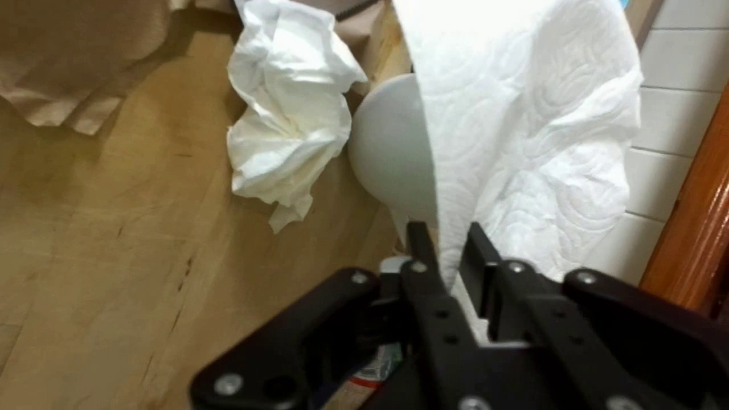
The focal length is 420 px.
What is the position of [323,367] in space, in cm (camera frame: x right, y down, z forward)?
(-1.1, 4.0, 10.5)

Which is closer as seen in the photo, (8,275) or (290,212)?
(8,275)

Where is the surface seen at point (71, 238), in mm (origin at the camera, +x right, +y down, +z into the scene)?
(-119, 13, 168)

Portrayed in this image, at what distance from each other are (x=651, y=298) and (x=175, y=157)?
182 millimetres

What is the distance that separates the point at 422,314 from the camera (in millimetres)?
97

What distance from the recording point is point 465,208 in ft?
0.493

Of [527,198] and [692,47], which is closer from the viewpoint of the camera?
[527,198]

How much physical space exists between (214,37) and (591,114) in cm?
17.2

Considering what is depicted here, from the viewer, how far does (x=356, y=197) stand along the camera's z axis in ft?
0.861

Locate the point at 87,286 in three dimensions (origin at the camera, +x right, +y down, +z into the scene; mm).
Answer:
(-118, 34, 177)

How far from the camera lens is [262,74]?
169 millimetres

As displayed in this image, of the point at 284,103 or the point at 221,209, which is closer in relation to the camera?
the point at 284,103

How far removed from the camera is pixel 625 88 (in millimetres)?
197

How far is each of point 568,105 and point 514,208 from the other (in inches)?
2.06

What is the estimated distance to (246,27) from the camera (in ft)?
0.537

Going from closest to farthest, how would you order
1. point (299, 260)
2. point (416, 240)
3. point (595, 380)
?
point (595, 380) < point (416, 240) < point (299, 260)

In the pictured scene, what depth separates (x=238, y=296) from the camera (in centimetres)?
22.7

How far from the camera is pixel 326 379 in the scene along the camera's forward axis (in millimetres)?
106

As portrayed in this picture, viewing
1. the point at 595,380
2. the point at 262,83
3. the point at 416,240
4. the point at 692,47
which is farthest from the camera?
the point at 692,47

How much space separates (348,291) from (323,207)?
0.451 ft

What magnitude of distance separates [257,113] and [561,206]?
145 mm

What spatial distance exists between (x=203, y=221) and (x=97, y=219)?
0.044 meters

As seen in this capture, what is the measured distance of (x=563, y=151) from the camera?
0.648 feet
